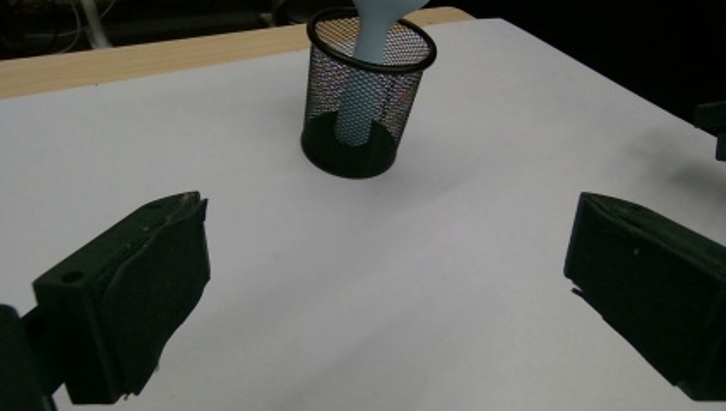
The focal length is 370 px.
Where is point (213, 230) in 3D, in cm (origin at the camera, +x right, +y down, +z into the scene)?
(-9.7, 1.6, 24.1)

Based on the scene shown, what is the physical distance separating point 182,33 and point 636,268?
1.894m

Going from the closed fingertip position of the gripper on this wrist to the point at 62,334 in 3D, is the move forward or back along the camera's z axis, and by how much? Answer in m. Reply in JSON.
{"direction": "back", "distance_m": 0.054}

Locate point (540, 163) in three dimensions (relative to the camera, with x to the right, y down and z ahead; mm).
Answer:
(173, -41, 362)

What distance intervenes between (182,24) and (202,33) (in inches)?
4.39

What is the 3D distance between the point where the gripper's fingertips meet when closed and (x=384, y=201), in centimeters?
17.7

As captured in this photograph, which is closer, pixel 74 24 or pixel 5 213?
pixel 5 213

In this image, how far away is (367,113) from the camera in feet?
0.834

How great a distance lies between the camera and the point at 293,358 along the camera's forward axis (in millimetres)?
198

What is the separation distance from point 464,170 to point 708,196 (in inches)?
10.63

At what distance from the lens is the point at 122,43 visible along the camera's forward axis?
145.4 centimetres

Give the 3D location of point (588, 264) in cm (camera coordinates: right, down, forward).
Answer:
(5.0, 1.3, 8.2)

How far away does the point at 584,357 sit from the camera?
232 millimetres

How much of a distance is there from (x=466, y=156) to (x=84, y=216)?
0.298 m

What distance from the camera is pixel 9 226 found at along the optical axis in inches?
8.47

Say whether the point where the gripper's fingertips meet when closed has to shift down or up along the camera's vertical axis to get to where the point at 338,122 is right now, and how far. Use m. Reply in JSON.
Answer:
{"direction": "up", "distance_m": 0.061}

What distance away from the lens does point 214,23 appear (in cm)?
170.4

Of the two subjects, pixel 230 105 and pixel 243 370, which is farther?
pixel 230 105

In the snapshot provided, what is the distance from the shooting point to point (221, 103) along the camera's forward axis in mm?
330

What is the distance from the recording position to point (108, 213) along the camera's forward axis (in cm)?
23.4

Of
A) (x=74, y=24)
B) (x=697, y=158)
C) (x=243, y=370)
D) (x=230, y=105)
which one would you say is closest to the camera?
(x=243, y=370)

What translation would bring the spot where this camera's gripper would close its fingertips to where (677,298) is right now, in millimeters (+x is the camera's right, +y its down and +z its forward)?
(44, 14, -48)

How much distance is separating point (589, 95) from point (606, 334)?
361 millimetres

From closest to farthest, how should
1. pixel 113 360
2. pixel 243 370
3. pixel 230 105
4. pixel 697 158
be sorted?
1. pixel 113 360
2. pixel 243 370
3. pixel 230 105
4. pixel 697 158

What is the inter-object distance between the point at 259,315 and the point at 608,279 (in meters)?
0.179

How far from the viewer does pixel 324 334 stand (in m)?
0.210

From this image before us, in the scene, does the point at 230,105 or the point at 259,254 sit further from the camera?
the point at 230,105
